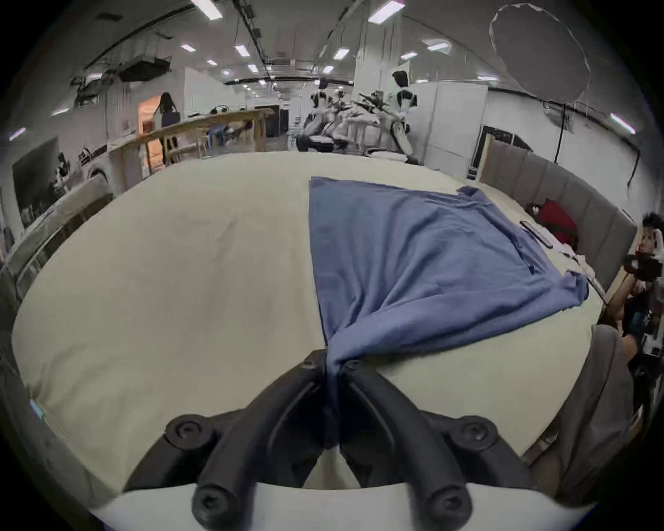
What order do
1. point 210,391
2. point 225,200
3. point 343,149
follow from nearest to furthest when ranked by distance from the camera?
point 210,391, point 225,200, point 343,149

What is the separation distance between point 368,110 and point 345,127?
2264 mm

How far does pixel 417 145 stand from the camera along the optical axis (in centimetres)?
294.2

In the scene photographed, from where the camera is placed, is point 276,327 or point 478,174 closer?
point 276,327

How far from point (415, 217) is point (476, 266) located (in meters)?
0.119

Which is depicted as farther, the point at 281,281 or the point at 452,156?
the point at 452,156

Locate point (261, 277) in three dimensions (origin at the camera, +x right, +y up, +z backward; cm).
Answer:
(-7.0, -1.1, -18.5)

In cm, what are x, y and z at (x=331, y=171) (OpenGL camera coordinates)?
(-0.2, 28.5, -55.1)

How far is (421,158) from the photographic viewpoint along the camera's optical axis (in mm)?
2962

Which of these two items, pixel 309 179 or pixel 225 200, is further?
pixel 309 179

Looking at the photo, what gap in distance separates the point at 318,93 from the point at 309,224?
3.727 meters

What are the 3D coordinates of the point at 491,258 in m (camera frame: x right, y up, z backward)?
(0.232, 0.011, -0.226)

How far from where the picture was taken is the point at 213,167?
0.594 metres

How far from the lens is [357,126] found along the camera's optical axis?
134.62 inches

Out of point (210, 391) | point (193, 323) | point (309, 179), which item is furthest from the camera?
point (309, 179)

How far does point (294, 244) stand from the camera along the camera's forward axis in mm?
232

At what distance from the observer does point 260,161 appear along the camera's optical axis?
0.660m

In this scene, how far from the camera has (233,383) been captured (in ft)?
0.347

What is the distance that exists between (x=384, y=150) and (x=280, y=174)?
237.6 cm

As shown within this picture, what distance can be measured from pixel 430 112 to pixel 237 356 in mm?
3939

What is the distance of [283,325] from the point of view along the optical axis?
0.147 m

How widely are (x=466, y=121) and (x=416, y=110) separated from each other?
3.966ft

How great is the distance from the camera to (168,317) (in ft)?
0.436
